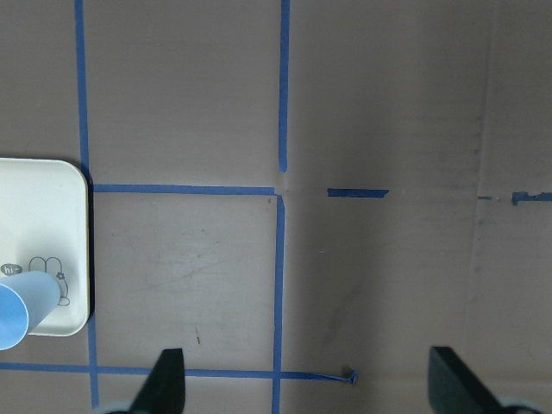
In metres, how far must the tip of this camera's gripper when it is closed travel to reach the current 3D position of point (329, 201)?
0.338

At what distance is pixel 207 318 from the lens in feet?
1.677

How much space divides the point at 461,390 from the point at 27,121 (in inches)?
21.12

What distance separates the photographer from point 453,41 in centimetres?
46.2

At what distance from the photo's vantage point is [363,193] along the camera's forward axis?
0.487 m

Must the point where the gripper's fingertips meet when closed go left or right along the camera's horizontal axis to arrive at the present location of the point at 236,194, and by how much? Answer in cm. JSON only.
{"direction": "left", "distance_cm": 6.4}

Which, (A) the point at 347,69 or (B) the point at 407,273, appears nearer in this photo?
(A) the point at 347,69

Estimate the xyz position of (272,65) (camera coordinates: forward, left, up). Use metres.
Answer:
(0.469, 0.009, 0.165)

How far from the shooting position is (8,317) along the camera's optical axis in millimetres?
428

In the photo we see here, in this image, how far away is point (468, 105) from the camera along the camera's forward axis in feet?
1.545

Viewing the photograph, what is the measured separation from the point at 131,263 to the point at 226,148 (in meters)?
0.189

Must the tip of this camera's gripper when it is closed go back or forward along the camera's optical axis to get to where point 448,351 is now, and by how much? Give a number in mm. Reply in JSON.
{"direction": "back", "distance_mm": 21}

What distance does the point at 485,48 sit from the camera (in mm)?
462

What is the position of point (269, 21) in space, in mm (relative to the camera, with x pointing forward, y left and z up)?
(463, 12, 214)

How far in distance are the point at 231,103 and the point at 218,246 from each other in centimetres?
17.5

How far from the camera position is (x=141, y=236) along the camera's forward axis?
0.499 m

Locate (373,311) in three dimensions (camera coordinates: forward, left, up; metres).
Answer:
(0.506, -0.120, -0.134)

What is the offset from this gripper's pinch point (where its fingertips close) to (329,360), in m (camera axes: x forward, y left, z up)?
(0.355, -0.053, -0.140)

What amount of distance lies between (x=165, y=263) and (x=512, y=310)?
44.3 cm

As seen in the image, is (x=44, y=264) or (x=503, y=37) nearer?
(x=503, y=37)

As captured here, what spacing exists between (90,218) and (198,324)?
0.627ft

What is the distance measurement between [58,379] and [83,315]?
0.332 ft

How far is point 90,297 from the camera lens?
51.0 cm

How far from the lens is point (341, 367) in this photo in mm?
517
